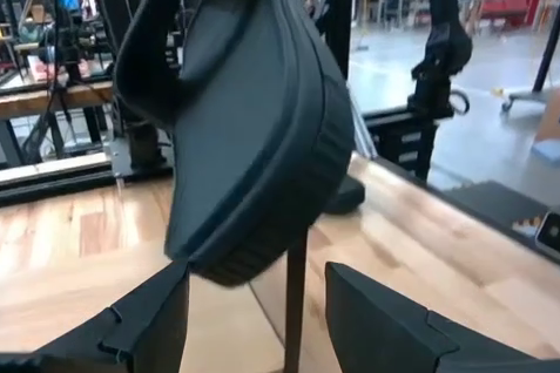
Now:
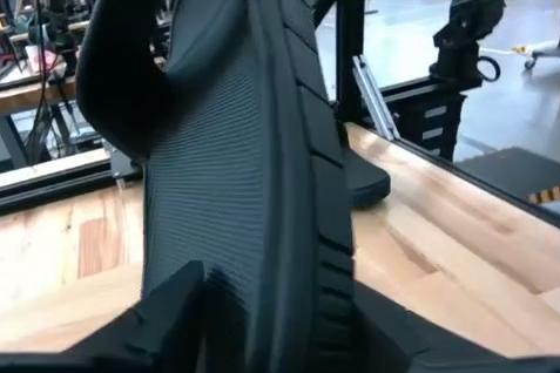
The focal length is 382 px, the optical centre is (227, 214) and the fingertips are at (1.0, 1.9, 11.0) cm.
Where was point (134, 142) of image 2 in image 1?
[162, 115]
